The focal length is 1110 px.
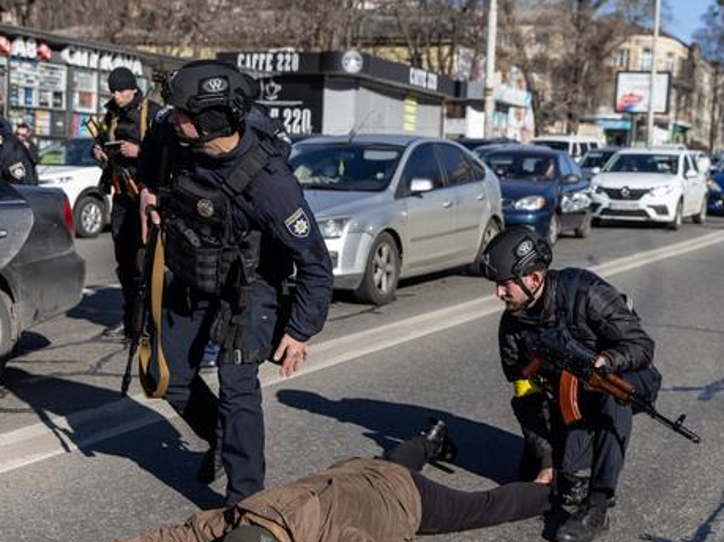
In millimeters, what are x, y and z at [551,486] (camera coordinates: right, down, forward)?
(774, 881, 4554)

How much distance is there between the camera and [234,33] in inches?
1318

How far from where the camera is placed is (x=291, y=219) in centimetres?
394

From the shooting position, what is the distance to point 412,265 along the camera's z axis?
1087 cm

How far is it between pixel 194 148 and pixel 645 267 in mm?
11187

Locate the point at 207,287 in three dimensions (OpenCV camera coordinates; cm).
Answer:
(-57, 6, 410)

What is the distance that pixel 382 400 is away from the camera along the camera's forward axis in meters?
6.54

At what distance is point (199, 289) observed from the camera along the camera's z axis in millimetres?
4155

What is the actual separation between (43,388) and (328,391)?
1695 millimetres

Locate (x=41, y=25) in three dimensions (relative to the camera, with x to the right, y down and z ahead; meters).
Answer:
(-9.01, -6.90, 31.41)

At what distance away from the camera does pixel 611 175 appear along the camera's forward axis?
22.1 m

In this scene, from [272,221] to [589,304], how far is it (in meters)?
1.33

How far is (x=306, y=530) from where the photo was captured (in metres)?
3.33

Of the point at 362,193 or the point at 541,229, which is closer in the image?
the point at 362,193

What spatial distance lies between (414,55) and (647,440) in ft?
133

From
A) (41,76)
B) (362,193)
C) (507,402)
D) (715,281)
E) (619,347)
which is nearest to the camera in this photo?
(619,347)

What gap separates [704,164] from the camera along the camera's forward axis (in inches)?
1014

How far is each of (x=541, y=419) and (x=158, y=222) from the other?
5.90ft

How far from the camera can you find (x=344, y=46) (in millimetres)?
37889

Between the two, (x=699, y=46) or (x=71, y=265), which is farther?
(x=699, y=46)

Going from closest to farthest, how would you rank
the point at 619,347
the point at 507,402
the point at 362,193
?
1. the point at 619,347
2. the point at 507,402
3. the point at 362,193

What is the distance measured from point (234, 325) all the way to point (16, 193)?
2.61 metres

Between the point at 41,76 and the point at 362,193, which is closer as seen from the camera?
the point at 362,193
